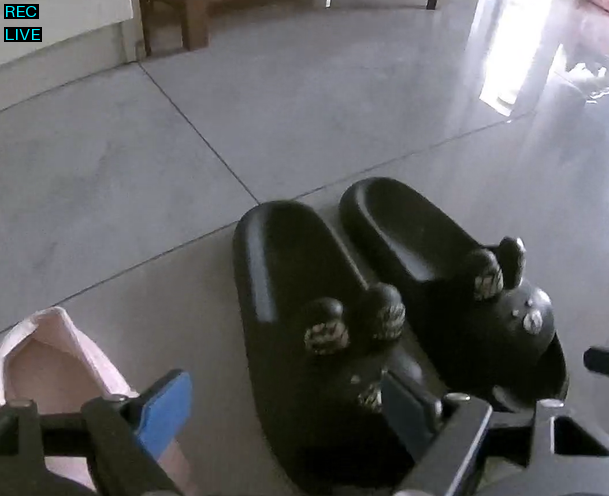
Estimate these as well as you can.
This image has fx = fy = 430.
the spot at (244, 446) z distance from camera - 278 millimeters
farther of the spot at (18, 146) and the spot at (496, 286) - the spot at (18, 146)
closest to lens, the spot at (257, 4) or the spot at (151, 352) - the spot at (151, 352)
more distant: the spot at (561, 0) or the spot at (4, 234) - the spot at (561, 0)
